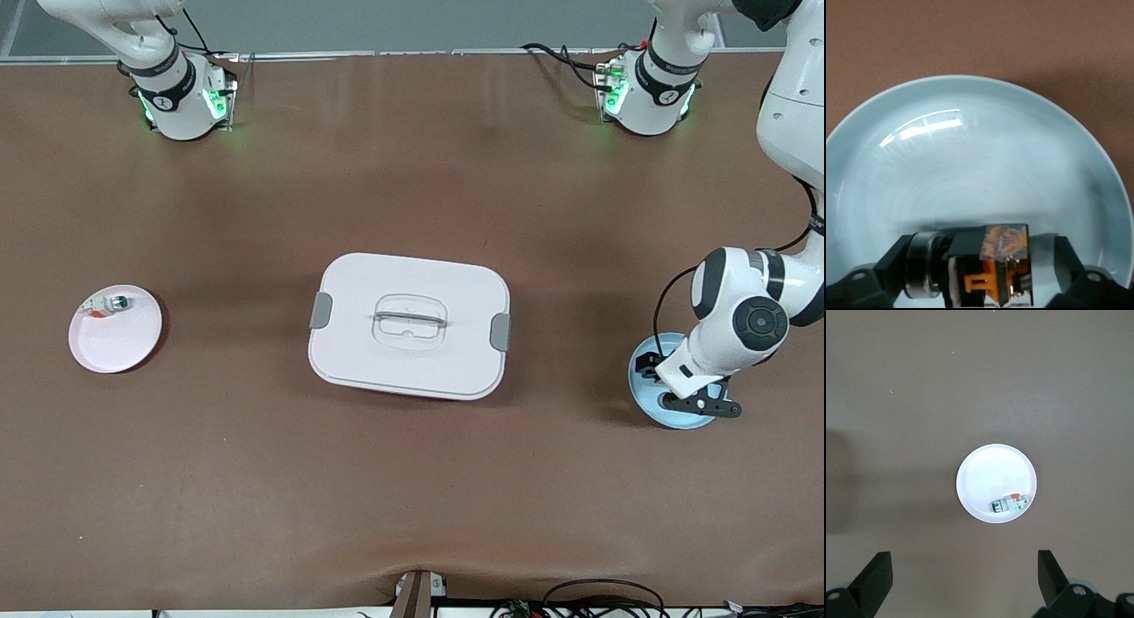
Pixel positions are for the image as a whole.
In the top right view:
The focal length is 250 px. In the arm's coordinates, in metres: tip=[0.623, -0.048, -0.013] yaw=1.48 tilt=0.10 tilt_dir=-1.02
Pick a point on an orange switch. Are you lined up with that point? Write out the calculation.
Orange switch: pixel (992, 267)
Going straight down, the gripper lands at: (984, 250)
Offset right in the picture ≈ 0.011 m
Offset up in the picture ≈ 0.016 m, after correcting for the viewing angle (in raw pixels, the point is below the landing spot)
Picture right, in the arm's axes = (cos(yaw), sin(yaw)) = (cos(1.48), sin(1.48)) = (0.091, 0.996)
Picture up, in the arm's axes = (-sin(yaw), cos(yaw)) = (-0.996, 0.091)
Move = offset right × picture right + offset up × picture up = 0.011 × (0.091, 0.996) + 0.016 × (-0.996, 0.091) = (-0.015, 0.012) m
Target = tip + move = (0.623, -0.048) + (-0.015, 0.012) = (0.608, -0.036) m
Length of the move = √((-0.015)² + 0.012²) = 0.019 m
Lined up (within 0.02 m)? 0.019 < 0.02, so yes
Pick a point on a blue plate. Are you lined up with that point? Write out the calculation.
Blue plate: pixel (869, 161)
Going straight down, the gripper lands at: (984, 250)
Offset right in the picture ≈ -0.063 m
Offset up in the picture ≈ 0.064 m
Picture right, in the arm's axes = (cos(yaw), sin(yaw)) = (cos(1.48), sin(1.48)) = (0.091, 0.996)
Picture up, in the arm's axes = (-sin(yaw), cos(yaw)) = (-0.996, 0.091)
Move = offset right × picture right + offset up × picture up = -0.063 × (0.091, 0.996) + 0.064 × (-0.996, 0.091) = (-0.069, -0.057) m
Target = tip + move = (0.623, -0.048) + (-0.069, -0.057) = (0.554, -0.105) m
Length of the move = √((-0.069)² + (-0.057)²) = 0.089 m
Lined up (within 0.02 m)? 0.089 ≥ 0.02, so no
